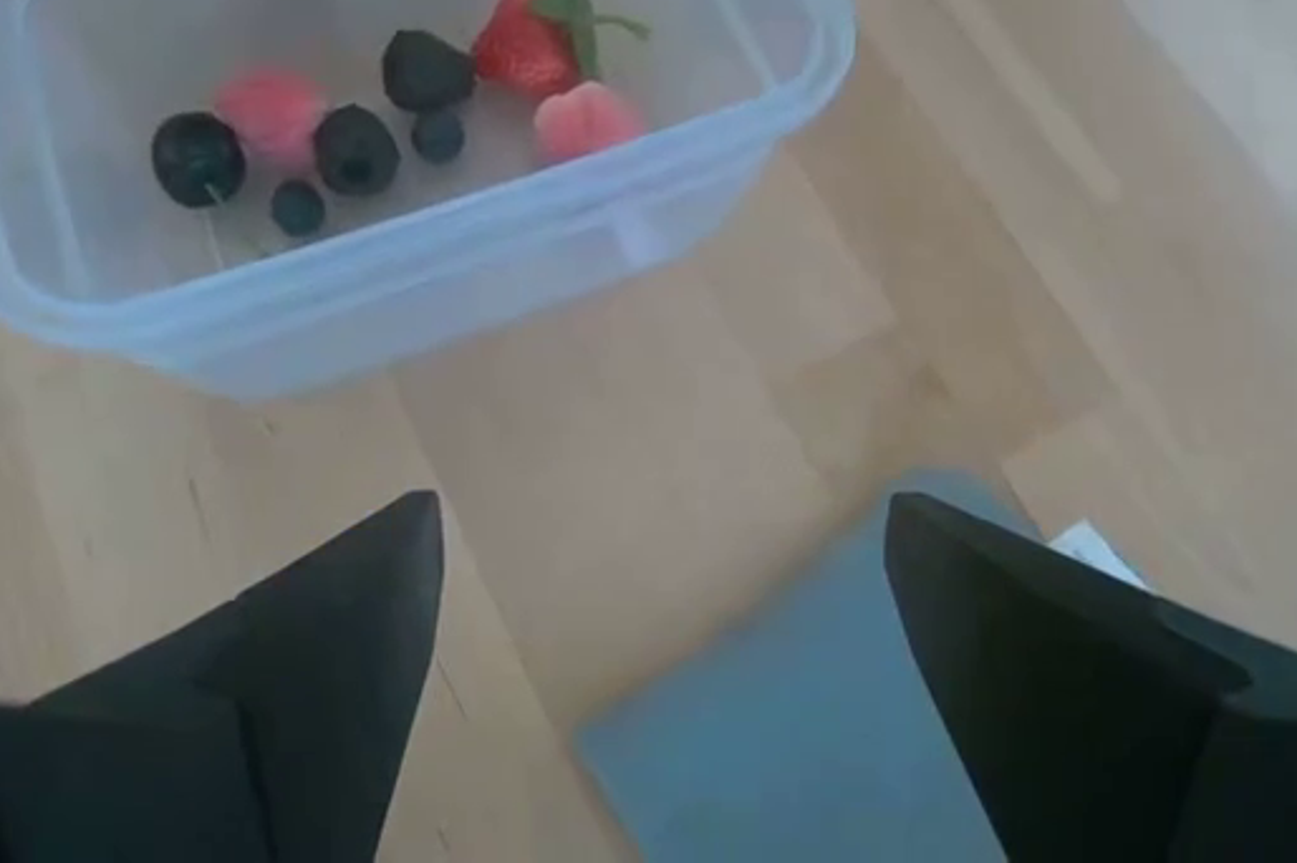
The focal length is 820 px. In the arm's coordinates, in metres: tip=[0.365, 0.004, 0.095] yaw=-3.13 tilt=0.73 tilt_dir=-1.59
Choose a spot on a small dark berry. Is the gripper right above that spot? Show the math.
Small dark berry: at (427, 66)
Going straight down, the gripper lands at: (631, 629)
Offset right in the image ≈ -0.058 m
Offset up in the image ≈ 0.156 m
Image right, in the arm's axes = (cos(yaw), sin(yaw)) = (cos(-3.13), sin(-3.13)) = (-1.000, -0.012)
Image up, in the arm's axes = (-sin(yaw), cos(yaw)) = (0.012, -1.000)
Move = offset right × image right + offset up × image up = -0.058 × (-1.000, -0.012) + 0.156 × (0.012, -1.000) = (0.060, -0.155) m
Target = tip + move = (0.365, 0.004) + (0.060, -0.155) = (0.425, -0.151) m
Distance to move = √(0.060² + (-0.155)²) = 0.166 m
Lined up (within 0.02 m)? 0.166 ≥ 0.02, so no
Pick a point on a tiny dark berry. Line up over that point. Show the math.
Tiny dark berry: at (437, 129)
Going straight down, the gripper lands at: (631, 629)
Offset right in the image ≈ -0.055 m
Offset up in the image ≈ 0.138 m
Image right, in the arm's axes = (cos(yaw), sin(yaw)) = (cos(-3.13), sin(-3.13)) = (-1.000, -0.012)
Image up, in the arm's axes = (-sin(yaw), cos(yaw)) = (0.012, -1.000)
Move = offset right × image right + offset up × image up = -0.055 × (-1.000, -0.012) + 0.138 × (0.012, -1.000) = (0.057, -0.137) m
Target = tip + move = (0.365, 0.004) + (0.057, -0.137) = (0.422, -0.133) m
Distance to move = √(0.057² + (-0.137)²) = 0.148 m
Lined up before moving (within 0.02 m)? 0.148 ≥ 0.02, so no
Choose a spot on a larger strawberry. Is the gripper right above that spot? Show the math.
Larger strawberry: at (538, 39)
Going straight down, the gripper lands at: (631, 629)
Offset right in the image ≈ -0.027 m
Offset up in the image ≈ 0.167 m
Image right, in the arm's axes = (cos(yaw), sin(yaw)) = (cos(-3.13), sin(-3.13)) = (-1.000, -0.012)
Image up, in the arm's axes = (-sin(yaw), cos(yaw)) = (0.012, -1.000)
Move = offset right × image right + offset up × image up = -0.027 × (-1.000, -0.012) + 0.167 × (0.012, -1.000) = (0.029, -0.167) m
Target = tip + move = (0.365, 0.004) + (0.029, -0.167) = (0.394, -0.163) m
Distance to move = √(0.029² + (-0.167)²) = 0.169 m
Lined up (within 0.02 m)? 0.169 ≥ 0.02, so no
